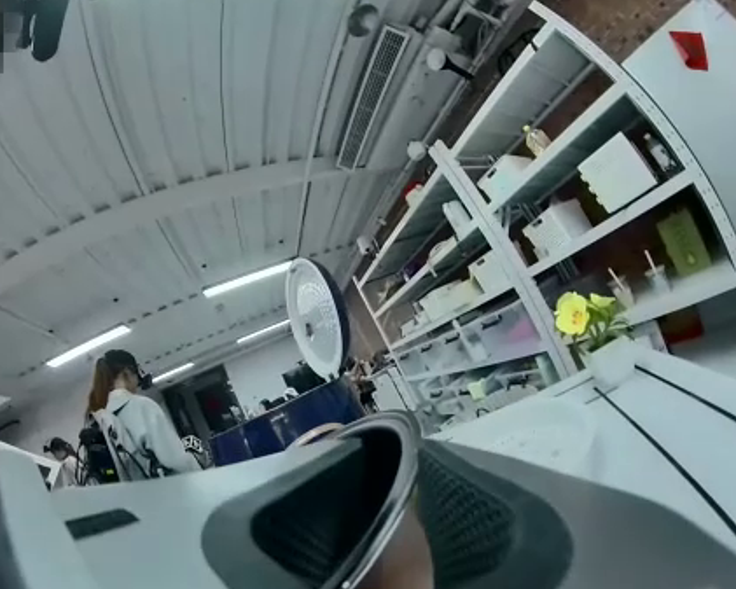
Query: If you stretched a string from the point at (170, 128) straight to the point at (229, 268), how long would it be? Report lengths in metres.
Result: 2.15
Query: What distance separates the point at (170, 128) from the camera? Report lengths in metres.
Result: 1.42
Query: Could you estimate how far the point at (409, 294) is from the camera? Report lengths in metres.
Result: 2.62
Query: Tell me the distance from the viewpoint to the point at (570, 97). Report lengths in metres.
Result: 1.17
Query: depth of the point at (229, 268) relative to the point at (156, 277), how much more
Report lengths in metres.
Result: 0.73
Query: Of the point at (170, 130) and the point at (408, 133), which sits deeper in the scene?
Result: point at (408, 133)
